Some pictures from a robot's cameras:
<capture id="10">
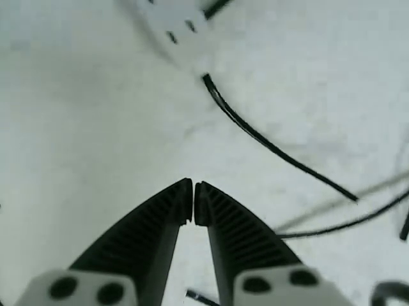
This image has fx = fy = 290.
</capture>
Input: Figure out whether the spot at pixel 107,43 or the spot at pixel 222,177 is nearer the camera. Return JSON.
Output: {"value": "spot at pixel 107,43"}
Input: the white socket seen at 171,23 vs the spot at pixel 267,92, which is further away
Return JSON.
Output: {"value": "spot at pixel 267,92"}
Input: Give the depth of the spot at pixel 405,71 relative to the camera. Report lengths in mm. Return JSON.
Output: {"value_mm": 197}
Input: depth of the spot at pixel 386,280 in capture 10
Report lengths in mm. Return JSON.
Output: {"value_mm": 251}
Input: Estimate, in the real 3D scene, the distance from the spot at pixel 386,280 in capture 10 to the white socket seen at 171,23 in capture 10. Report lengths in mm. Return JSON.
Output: {"value_mm": 271}
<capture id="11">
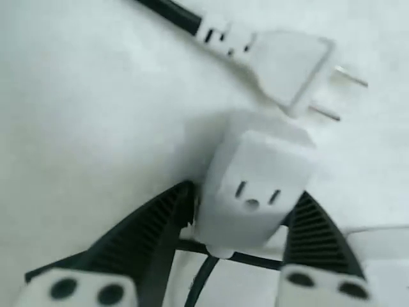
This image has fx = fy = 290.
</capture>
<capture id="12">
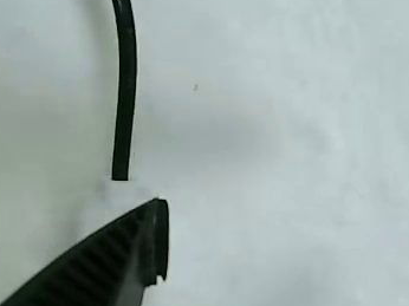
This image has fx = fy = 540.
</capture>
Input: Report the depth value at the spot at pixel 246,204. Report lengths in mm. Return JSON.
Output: {"value_mm": 191}
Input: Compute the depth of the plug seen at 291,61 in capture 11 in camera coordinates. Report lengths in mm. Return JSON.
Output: {"value_mm": 80}
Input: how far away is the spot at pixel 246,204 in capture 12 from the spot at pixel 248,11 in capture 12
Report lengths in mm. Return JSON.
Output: {"value_mm": 67}
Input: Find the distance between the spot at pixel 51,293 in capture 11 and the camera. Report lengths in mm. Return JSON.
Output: {"value_mm": 69}
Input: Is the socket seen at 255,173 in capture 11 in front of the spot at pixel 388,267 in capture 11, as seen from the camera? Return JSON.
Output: {"value": true}
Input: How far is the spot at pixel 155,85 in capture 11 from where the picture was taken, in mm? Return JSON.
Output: {"value_mm": 101}
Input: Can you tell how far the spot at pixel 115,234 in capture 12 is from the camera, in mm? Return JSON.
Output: {"value_mm": 116}
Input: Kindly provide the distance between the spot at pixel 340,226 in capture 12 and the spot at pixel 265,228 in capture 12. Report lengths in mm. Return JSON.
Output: {"value_mm": 26}
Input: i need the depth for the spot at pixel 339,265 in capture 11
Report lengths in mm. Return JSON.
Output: {"value_mm": 85}
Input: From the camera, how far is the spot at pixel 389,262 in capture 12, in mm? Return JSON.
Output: {"value_mm": 191}
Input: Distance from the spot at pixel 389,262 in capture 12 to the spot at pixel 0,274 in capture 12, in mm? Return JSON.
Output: {"value_mm": 143}
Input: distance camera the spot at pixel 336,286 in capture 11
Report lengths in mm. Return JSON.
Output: {"value_mm": 74}
